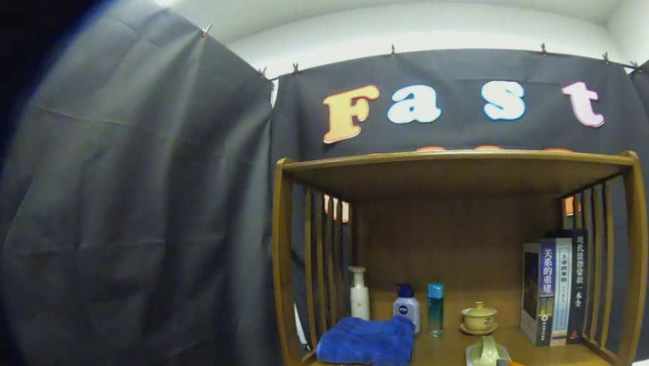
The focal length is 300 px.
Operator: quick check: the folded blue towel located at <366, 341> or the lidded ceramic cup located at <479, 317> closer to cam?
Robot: Looks like the folded blue towel.
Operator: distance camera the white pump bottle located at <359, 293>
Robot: 67.8 centimeters.
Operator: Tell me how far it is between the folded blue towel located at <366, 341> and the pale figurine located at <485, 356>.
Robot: About 21.1 centimeters.
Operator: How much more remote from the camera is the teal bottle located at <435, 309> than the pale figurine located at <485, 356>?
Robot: Estimated 26.6 centimeters.
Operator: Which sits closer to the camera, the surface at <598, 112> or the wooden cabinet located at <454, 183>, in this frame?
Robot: It looks like the wooden cabinet located at <454, 183> is nearer.
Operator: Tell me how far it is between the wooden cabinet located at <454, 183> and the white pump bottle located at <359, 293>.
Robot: Looks like 38.2 centimeters.
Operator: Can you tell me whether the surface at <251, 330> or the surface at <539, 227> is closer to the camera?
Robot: The surface at <539, 227> sits closer.
